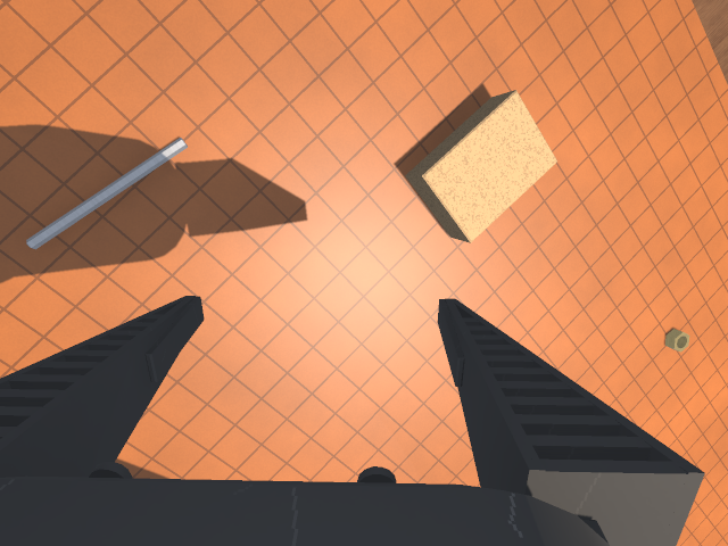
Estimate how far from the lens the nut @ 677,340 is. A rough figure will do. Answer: 29 cm
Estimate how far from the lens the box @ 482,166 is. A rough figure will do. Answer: 21 cm
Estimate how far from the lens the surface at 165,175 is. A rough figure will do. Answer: 19 cm
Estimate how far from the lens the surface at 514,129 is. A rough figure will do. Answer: 21 cm
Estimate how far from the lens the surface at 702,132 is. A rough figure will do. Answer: 27 cm
